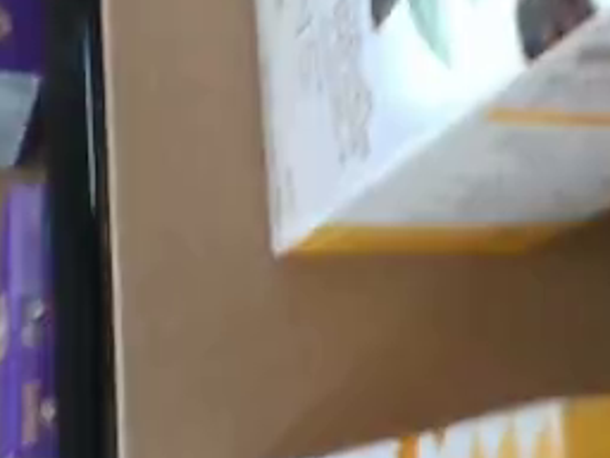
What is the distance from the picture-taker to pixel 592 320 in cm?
28.9

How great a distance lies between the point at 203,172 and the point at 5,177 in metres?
0.69

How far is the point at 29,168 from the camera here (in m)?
0.95

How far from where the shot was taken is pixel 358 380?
27.2 cm

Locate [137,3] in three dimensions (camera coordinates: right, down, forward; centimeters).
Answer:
(-3.2, -4.2, 27.7)

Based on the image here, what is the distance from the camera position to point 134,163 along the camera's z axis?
0.27m

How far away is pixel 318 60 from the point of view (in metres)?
0.24

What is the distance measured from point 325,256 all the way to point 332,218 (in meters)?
0.03

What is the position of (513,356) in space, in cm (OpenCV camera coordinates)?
(4.1, 2.5, 28.2)

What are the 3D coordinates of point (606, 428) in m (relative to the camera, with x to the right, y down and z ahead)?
(0.029, 0.019, 0.136)

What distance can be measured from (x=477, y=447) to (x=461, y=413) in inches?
4.91

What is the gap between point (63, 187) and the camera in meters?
0.32

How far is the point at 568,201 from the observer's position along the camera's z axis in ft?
0.79

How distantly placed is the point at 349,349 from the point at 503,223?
40 millimetres

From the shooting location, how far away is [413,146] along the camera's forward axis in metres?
0.20

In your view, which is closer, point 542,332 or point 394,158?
point 394,158

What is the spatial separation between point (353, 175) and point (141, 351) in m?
0.06

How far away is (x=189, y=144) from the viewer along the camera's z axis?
0.27 metres
